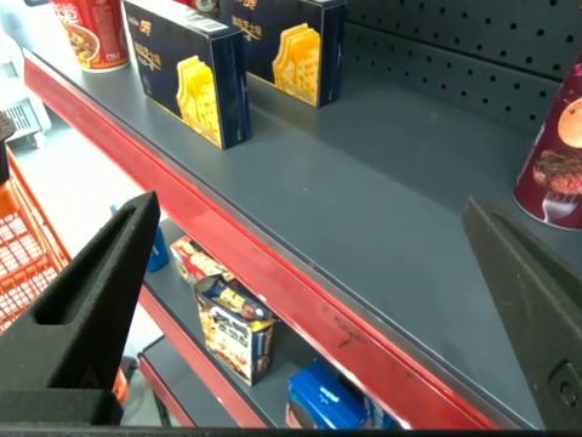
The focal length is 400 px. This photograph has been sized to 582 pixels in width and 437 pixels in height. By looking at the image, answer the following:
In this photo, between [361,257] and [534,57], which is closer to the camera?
[361,257]

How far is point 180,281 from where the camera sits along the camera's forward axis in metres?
0.775

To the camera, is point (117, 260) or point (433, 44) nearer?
point (117, 260)

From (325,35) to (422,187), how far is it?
192mm

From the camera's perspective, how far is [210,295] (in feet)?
1.830

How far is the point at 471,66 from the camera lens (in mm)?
442

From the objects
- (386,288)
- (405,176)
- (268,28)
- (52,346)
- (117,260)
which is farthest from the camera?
(268,28)

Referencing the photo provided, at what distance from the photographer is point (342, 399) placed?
45.0 centimetres

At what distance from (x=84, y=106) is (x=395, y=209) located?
38.8 cm

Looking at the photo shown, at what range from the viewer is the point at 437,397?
234 mm

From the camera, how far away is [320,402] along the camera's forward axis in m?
0.453

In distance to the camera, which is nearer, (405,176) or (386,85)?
(405,176)

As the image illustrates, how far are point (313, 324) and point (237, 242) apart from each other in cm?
9.4

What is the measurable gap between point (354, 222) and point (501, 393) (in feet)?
0.503

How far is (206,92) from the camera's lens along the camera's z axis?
14.55 inches

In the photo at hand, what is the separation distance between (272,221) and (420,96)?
26.6cm

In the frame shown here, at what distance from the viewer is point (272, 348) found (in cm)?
64.3

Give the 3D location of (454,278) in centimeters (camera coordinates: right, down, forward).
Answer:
(11.7, 4.3, 28.7)

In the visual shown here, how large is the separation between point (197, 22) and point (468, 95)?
1.015 feet

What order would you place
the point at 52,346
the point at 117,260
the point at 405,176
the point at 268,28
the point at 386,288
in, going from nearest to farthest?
the point at 52,346 < the point at 117,260 < the point at 386,288 < the point at 405,176 < the point at 268,28

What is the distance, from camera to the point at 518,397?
0.755 ft

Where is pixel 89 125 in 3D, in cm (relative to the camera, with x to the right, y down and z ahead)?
(-24.7, -11.4, 48.3)

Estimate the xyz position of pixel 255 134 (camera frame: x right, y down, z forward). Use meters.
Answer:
(-0.037, -0.089, 0.416)
